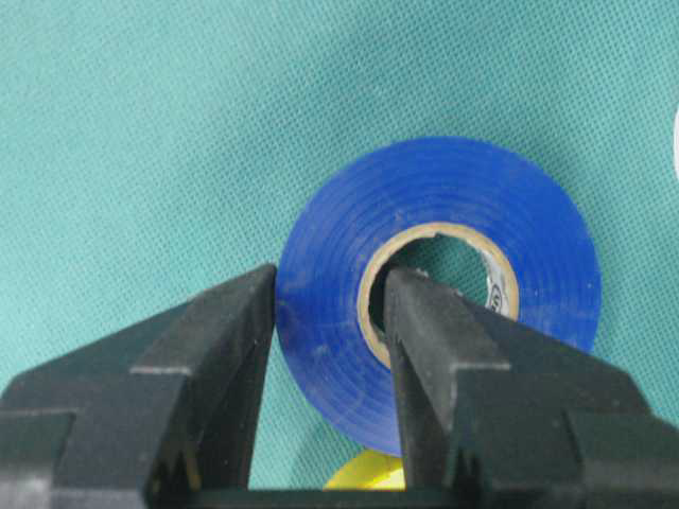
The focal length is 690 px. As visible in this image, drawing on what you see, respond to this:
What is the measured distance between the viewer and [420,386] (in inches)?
5.14

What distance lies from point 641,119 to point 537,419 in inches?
4.46

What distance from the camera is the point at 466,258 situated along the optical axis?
0.169 m

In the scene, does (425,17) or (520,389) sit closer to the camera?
(520,389)

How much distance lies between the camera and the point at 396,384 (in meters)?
0.141

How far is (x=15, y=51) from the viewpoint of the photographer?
160 mm

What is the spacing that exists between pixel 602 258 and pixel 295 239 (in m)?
0.078

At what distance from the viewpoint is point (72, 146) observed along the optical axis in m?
0.164

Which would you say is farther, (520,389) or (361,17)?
(361,17)

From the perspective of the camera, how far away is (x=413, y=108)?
0.538 ft

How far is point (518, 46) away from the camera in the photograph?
0.532ft

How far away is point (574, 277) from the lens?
0.153 metres

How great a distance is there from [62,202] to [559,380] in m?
0.127

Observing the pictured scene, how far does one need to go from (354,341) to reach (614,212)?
0.238 ft

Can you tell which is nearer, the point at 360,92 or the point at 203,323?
the point at 203,323

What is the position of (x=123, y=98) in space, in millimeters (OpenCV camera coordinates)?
(-50, -39, 162)

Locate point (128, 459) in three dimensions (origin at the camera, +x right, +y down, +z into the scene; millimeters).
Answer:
(-23, 22, 77)

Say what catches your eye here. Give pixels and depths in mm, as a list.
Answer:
- blue tape roll [509, 203]: 150 mm
